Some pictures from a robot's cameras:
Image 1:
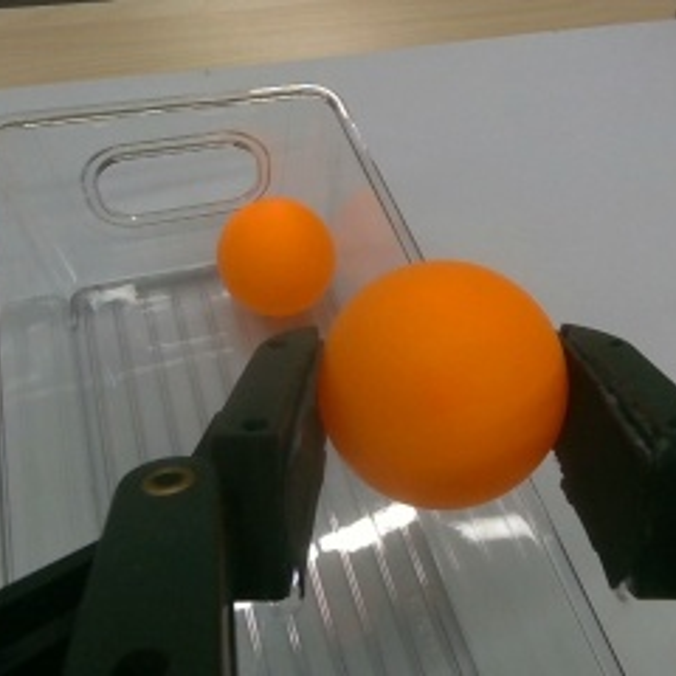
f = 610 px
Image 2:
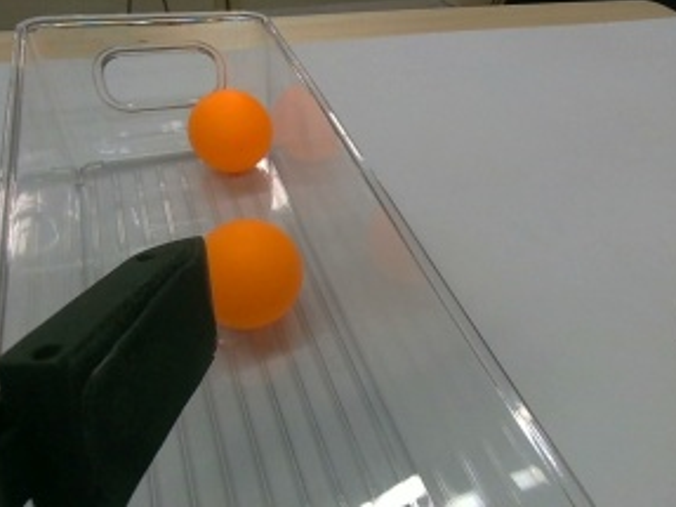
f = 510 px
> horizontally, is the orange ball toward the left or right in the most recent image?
left
